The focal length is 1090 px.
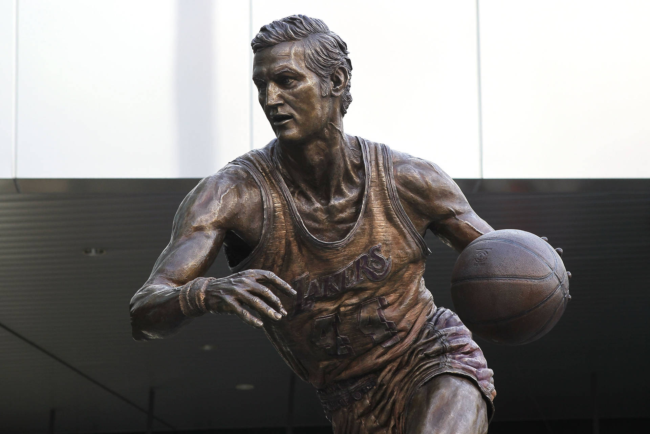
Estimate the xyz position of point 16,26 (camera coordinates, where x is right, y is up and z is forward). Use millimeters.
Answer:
(-2758, 1694, 9773)

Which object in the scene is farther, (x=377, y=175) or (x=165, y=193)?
(x=165, y=193)

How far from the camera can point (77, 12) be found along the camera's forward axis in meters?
9.76

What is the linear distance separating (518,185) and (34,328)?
9.41 metres

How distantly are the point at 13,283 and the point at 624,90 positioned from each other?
8.71m

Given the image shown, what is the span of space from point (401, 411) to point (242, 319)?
133 cm

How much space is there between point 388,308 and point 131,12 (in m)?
5.71

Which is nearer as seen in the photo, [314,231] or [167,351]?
[314,231]

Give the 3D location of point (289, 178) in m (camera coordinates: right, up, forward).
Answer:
(-0.16, 0.17, 4.81)

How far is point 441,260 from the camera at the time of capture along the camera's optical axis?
45.9ft

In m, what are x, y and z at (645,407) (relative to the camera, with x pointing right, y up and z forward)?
(6.35, -3.77, 21.66)

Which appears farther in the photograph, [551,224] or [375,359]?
[551,224]

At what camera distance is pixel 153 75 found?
31.9 ft

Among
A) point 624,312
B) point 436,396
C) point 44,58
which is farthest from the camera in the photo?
point 624,312

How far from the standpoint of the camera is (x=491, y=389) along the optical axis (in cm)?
475

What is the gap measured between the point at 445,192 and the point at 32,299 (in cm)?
1182

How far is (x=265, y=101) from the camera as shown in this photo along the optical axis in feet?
14.9

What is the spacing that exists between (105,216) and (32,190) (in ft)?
5.88

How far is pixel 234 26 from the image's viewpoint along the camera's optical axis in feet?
32.0

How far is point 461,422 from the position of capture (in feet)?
14.5

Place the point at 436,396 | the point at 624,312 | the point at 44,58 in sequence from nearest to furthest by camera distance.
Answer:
1. the point at 436,396
2. the point at 44,58
3. the point at 624,312

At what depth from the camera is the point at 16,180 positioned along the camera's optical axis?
32.7ft

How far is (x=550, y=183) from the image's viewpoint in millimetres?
10703
